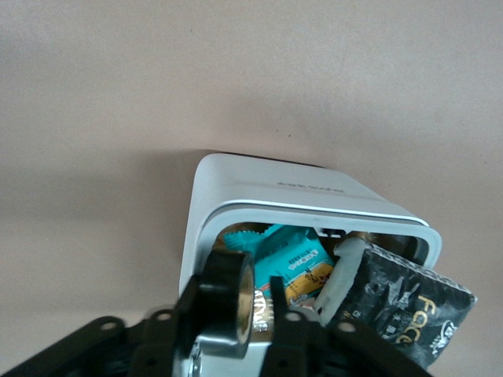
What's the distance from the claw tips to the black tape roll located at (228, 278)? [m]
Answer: 0.032m
